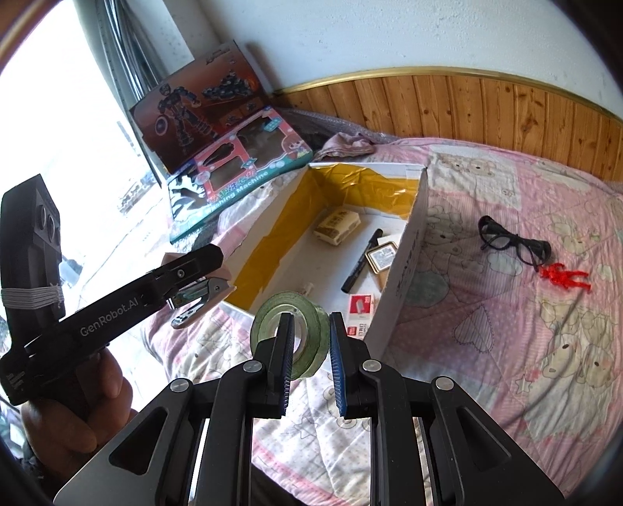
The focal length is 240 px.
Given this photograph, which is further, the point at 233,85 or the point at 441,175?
the point at 233,85

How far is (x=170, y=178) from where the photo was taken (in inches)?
28.57

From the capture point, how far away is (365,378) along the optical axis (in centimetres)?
7.5

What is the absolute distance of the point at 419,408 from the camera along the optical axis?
0.205 ft

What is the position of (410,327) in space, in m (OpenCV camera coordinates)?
(0.139, 0.093, 0.295)

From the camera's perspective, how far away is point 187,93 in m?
0.603

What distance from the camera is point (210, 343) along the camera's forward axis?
38.8 centimetres

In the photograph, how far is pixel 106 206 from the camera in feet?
12.137

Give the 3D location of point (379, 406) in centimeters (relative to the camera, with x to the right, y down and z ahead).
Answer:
(2.1, 4.4, 6.0)

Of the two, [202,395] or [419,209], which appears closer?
[202,395]

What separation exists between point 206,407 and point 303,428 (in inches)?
9.81

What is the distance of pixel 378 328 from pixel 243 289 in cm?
22.7

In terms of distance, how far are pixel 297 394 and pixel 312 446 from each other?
7.7 centimetres

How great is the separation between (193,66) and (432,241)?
0.880 metres

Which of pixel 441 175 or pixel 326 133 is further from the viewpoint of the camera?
pixel 326 133

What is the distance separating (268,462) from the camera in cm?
22.3

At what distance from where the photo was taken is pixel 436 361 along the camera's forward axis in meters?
0.250
